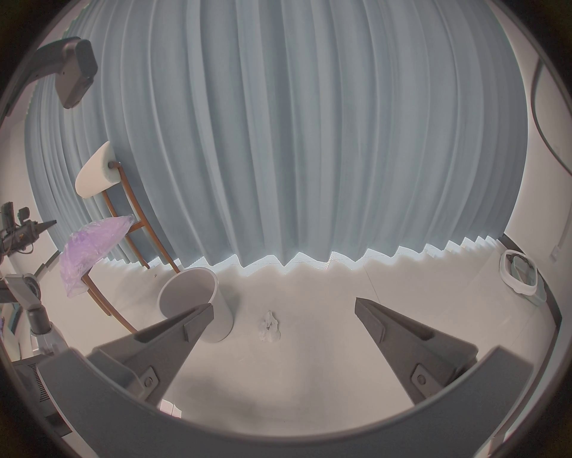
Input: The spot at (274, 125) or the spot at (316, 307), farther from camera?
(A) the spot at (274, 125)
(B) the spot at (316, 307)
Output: B
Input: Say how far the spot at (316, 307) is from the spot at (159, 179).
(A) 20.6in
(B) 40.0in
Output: B
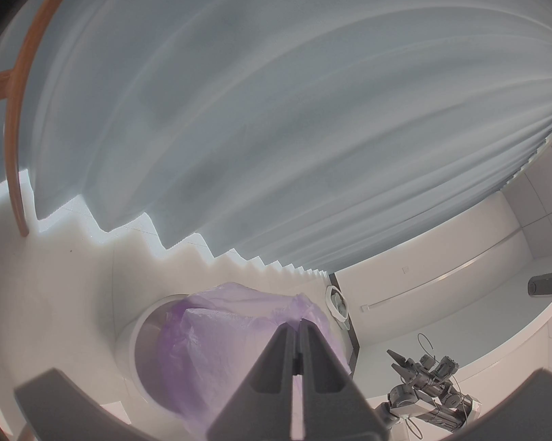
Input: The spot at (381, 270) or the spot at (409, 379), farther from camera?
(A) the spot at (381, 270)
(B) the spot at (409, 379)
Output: A
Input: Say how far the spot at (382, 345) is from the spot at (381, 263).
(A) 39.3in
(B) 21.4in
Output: A
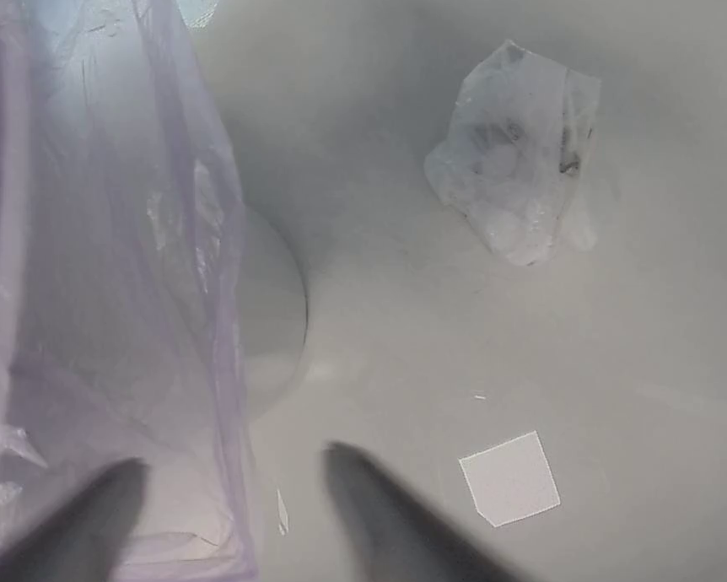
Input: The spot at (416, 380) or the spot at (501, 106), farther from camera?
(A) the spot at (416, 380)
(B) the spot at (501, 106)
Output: A
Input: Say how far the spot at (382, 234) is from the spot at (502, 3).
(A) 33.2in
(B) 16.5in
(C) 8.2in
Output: C
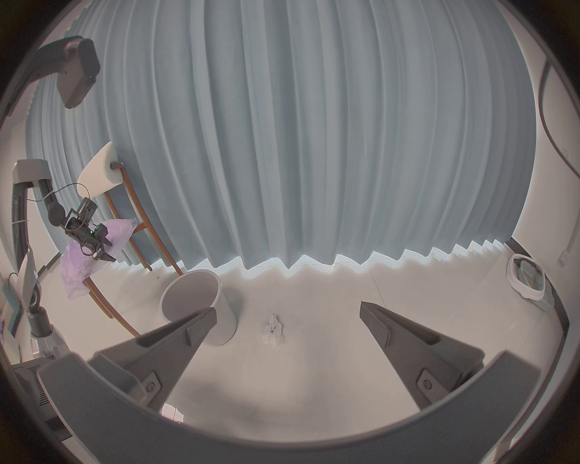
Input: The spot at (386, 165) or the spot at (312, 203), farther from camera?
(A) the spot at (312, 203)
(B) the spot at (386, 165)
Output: A
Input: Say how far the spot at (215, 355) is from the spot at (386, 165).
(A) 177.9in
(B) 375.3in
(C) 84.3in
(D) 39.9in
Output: D
